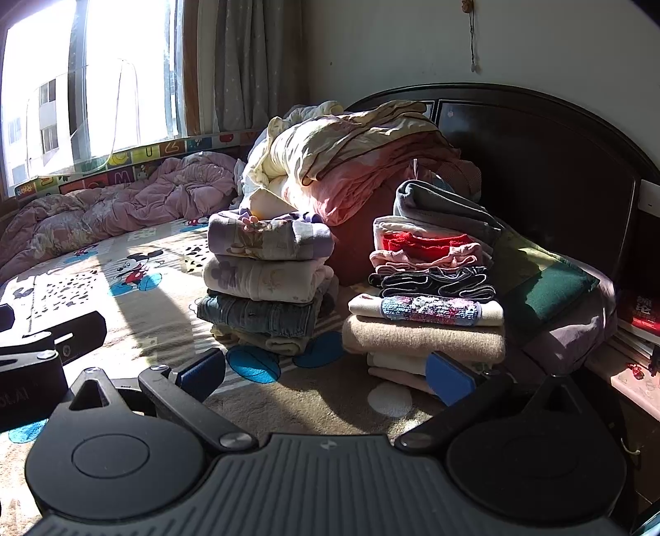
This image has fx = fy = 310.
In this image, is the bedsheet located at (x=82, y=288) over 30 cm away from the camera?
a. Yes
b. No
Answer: a
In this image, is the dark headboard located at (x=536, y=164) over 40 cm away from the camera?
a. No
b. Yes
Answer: b
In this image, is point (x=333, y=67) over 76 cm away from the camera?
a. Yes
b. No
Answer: a
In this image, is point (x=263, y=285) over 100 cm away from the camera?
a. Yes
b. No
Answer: b
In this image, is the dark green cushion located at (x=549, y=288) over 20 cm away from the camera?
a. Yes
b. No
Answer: a
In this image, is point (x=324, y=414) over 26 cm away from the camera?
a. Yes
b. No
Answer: a
